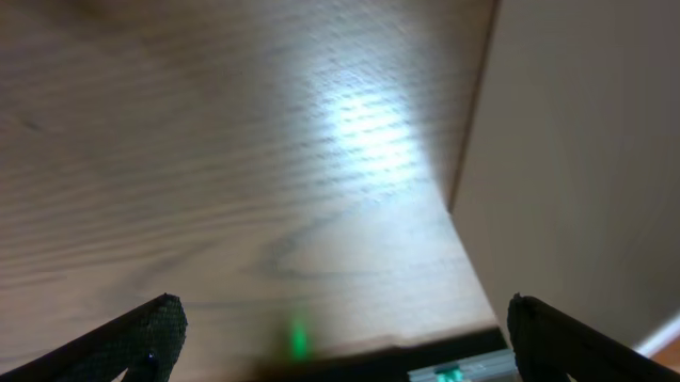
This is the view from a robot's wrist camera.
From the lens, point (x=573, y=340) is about 7 cm away.
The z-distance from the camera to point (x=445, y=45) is 13 cm.
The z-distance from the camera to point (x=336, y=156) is 16 cm.
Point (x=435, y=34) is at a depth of 12 cm.
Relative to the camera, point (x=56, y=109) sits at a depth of 13 cm.
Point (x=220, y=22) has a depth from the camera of 11 cm.
